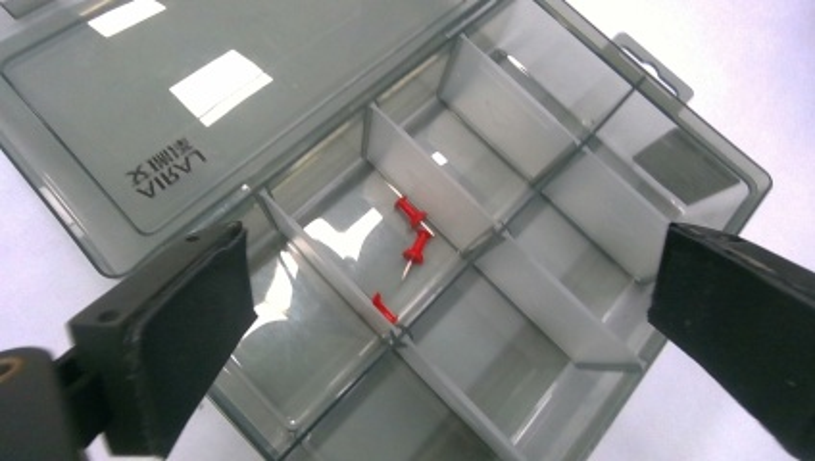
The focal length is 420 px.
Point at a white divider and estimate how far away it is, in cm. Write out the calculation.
Position in the image: (485, 97)
Endpoints: (450, 64), (556, 162)
Apparent span = sqrt((556 - 450)^2 + (162 - 64)^2) = 144 px
Actual span ≈ 6.0 cm
Distance from the camera = focal length * actual span / apparent span = 420 * 6.0 / 144 = 17.5 cm
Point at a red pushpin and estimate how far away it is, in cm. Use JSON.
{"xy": [414, 254], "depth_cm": 16.9}
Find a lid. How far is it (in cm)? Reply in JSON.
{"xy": [168, 93], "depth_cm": 18.1}
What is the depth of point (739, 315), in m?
0.06
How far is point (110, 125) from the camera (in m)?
0.17
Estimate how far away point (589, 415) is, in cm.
13.7
